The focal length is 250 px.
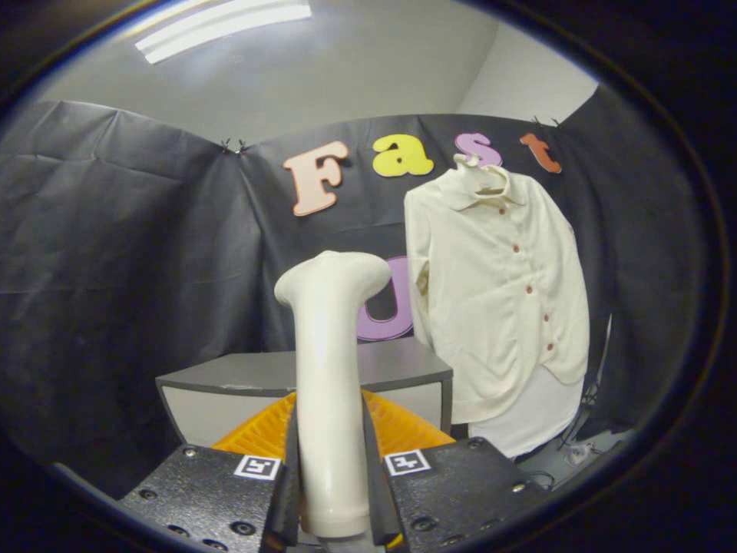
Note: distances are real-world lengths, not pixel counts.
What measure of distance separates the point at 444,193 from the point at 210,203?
2.442 feet

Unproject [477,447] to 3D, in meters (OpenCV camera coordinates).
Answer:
(0.043, 0.069, 0.064)

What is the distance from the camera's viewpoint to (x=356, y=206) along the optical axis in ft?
2.916

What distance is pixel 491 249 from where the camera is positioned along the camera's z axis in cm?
48.2

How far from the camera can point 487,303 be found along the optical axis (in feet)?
1.496

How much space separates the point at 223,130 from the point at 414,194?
184.7cm

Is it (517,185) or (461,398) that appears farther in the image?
(517,185)

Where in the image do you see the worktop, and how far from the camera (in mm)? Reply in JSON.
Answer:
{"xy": [266, 375], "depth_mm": 357}

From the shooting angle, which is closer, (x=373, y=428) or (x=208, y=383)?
(x=373, y=428)

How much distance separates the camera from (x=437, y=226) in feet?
1.661

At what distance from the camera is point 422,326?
0.506 m

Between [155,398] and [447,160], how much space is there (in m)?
1.364

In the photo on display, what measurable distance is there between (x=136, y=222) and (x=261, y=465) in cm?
72.5

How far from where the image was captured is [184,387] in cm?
29.5

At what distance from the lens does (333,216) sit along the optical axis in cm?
88.7

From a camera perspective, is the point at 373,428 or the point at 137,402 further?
the point at 137,402

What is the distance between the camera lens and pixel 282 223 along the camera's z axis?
88.4 centimetres

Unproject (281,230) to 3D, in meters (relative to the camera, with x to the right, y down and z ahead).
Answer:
(-0.319, -0.202, 0.881)
